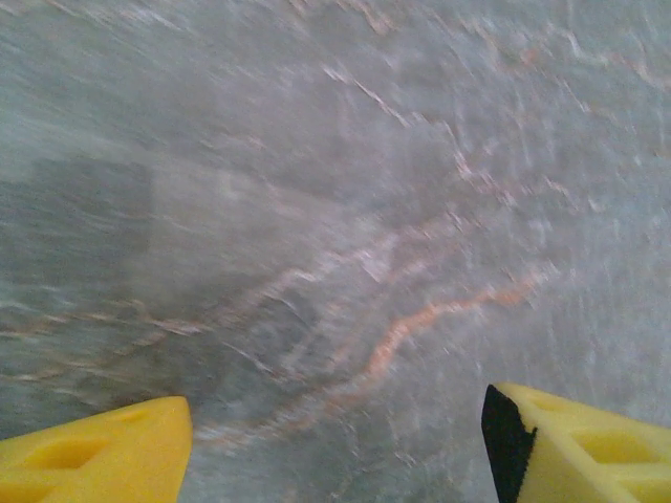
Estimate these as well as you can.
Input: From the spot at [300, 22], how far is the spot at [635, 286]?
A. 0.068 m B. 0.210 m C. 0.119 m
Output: B. 0.210 m
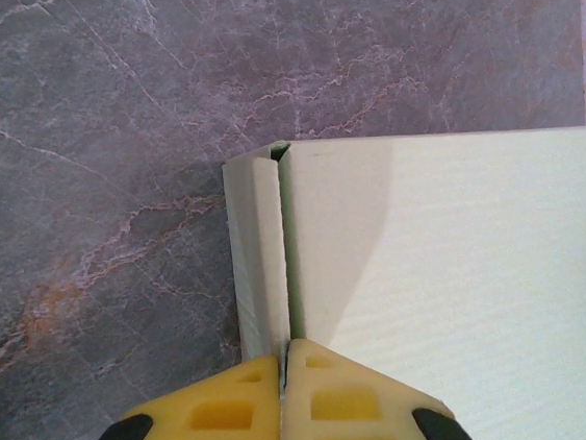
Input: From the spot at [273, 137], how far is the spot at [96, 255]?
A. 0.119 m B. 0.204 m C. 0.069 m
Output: C. 0.069 m
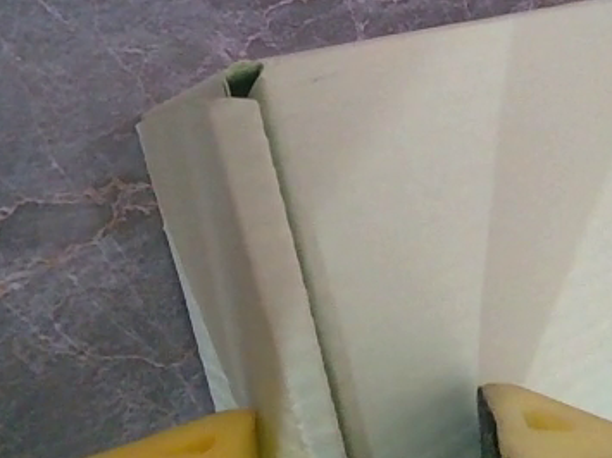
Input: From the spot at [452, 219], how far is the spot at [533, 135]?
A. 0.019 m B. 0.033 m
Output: A. 0.019 m
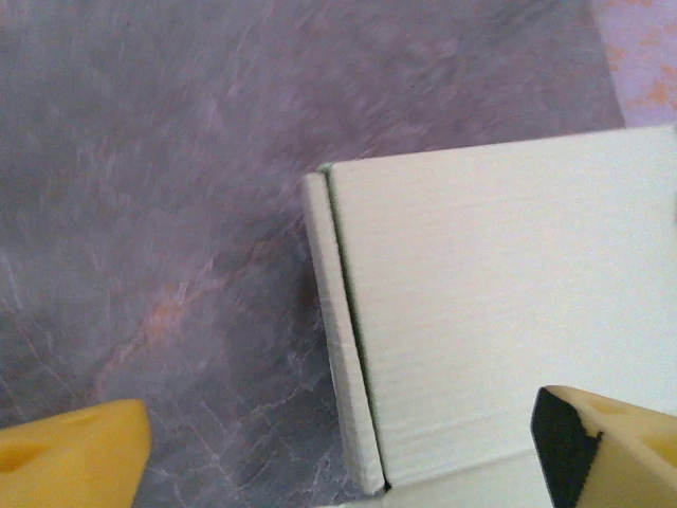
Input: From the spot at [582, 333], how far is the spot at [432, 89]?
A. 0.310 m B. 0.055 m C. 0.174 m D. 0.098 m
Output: C. 0.174 m
